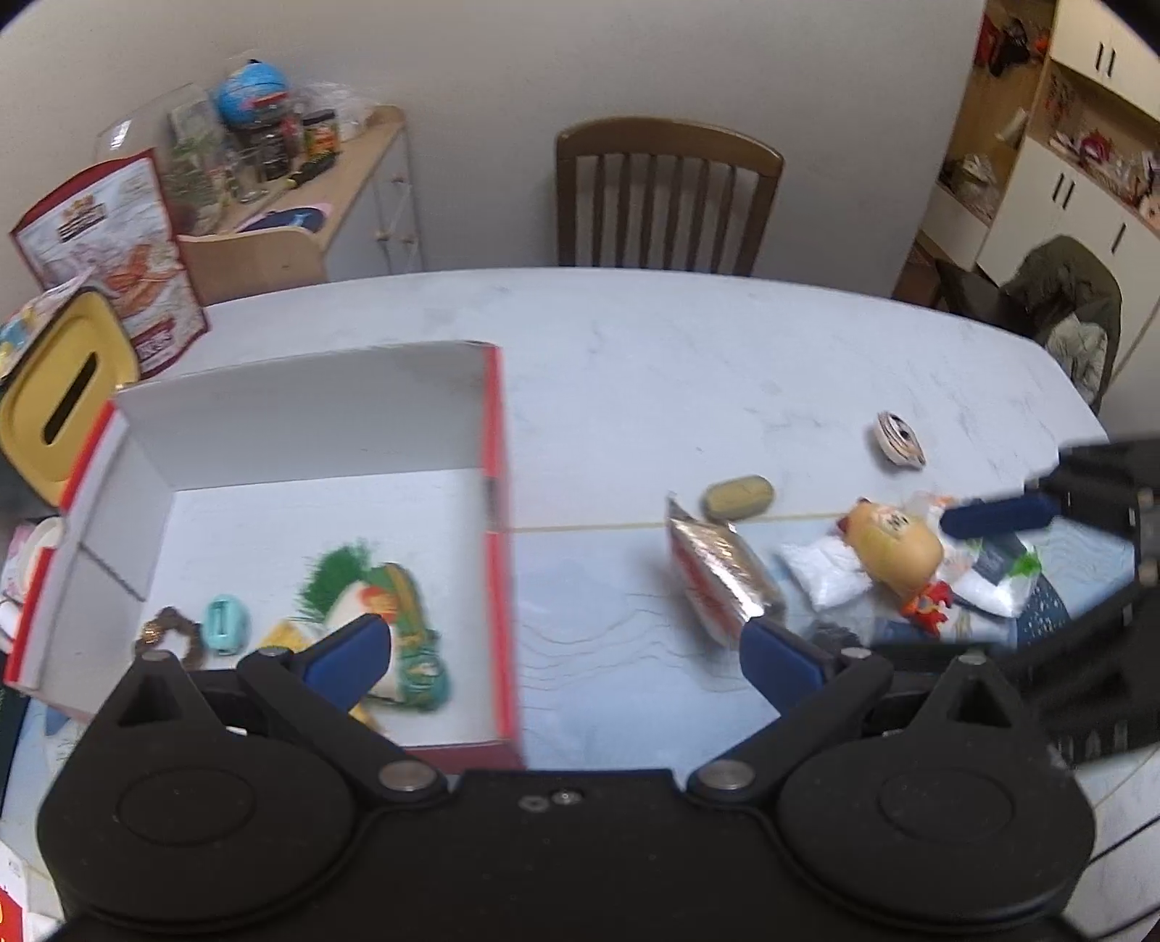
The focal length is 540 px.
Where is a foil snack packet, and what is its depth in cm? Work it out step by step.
Pixel: (713, 580)
Edge pixels: (681, 584), (747, 546)
Apparent size = sqrt((747 - 681)^2 + (584 - 546)^2) = 76 px
Real size ≈ 4.2 cm
Depth = focal length * real size / apparent size = 540 * 4.2 / 76 = 29.8 cm
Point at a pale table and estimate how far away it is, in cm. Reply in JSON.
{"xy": [652, 348], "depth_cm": 46.5}
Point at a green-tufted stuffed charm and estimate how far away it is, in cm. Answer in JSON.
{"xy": [415, 655], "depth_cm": 26.1}
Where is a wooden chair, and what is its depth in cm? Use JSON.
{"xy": [666, 196], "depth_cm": 100.2}
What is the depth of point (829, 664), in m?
0.10
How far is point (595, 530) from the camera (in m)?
0.36
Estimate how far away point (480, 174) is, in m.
0.99
